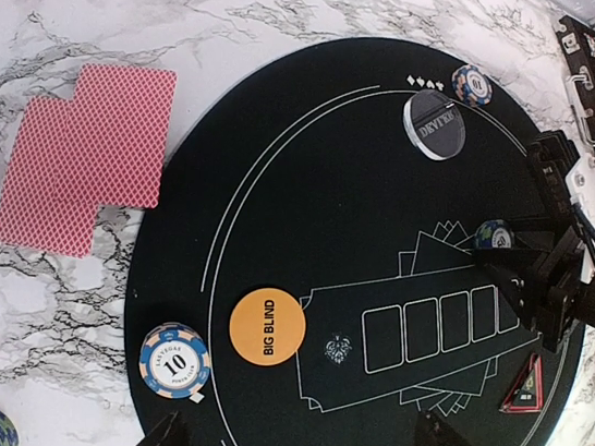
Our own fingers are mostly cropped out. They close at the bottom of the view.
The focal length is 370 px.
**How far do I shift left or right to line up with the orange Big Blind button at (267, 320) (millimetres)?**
Left: 20 mm

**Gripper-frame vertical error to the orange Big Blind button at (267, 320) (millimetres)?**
Down: 50 mm

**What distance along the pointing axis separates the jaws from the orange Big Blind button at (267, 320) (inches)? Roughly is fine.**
5 in

